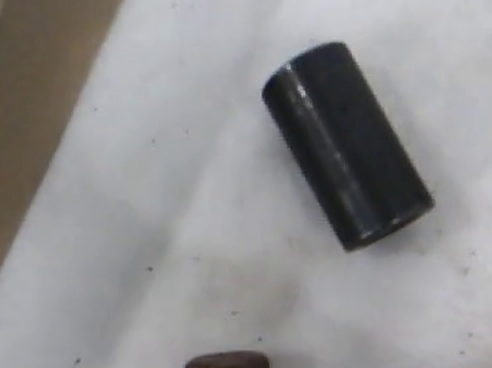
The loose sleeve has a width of 1.6 cm.
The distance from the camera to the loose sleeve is 11.3 cm.
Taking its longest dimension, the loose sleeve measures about 3.5 cm.
